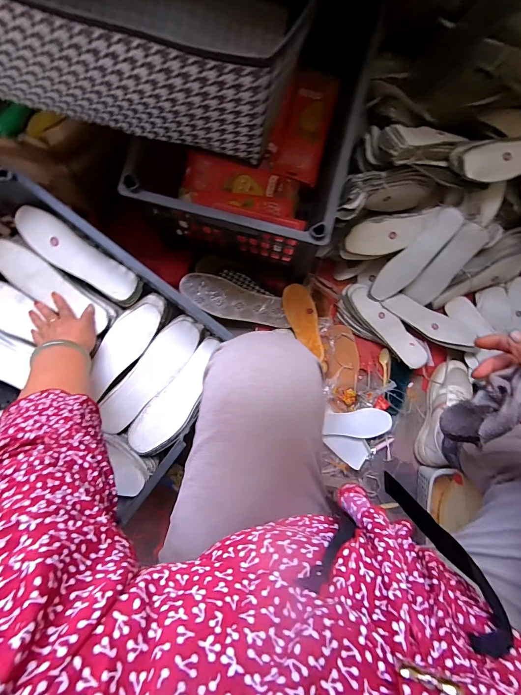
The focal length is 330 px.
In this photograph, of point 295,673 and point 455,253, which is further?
point 455,253

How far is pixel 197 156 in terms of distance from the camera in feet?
2.307

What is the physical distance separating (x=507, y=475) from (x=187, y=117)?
2.041 feet

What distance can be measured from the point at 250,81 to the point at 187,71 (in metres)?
0.071

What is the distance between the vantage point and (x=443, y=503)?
681 millimetres

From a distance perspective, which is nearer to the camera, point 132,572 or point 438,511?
point 132,572

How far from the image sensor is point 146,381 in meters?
0.566

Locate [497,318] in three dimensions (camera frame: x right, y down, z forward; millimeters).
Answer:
(547, -66, 750)

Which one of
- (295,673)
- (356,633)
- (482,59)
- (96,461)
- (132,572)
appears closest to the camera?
(295,673)

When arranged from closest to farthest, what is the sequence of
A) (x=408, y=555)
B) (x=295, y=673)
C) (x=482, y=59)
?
(x=295, y=673), (x=408, y=555), (x=482, y=59)

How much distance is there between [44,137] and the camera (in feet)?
1.637

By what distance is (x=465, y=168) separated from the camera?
611 mm

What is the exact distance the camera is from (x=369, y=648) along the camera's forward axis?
0.553 feet

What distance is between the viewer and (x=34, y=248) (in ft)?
1.835

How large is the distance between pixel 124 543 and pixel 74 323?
41.3cm

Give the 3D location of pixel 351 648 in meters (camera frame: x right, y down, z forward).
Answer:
(0.047, 0.157, 0.170)

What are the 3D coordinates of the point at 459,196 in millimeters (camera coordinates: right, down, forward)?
(405, -307, 661)

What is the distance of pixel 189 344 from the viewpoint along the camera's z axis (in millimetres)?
564

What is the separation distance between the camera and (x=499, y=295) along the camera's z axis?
2.479 ft

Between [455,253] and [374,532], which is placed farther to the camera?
[455,253]

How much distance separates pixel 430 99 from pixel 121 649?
0.942m

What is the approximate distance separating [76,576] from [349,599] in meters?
0.167

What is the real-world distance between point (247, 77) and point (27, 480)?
0.446 metres
